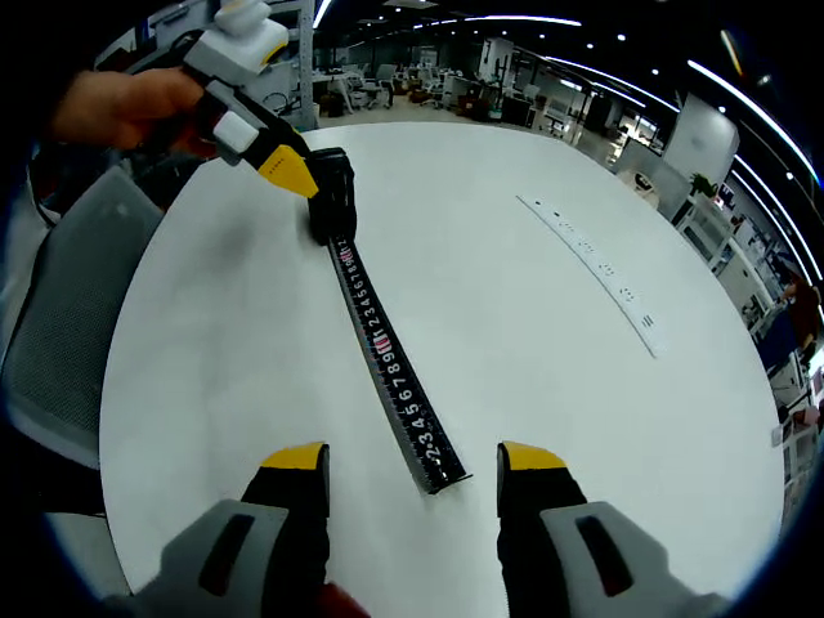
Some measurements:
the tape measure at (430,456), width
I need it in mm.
approx. 25 mm
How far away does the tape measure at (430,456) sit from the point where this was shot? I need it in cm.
approx. 13.9 cm
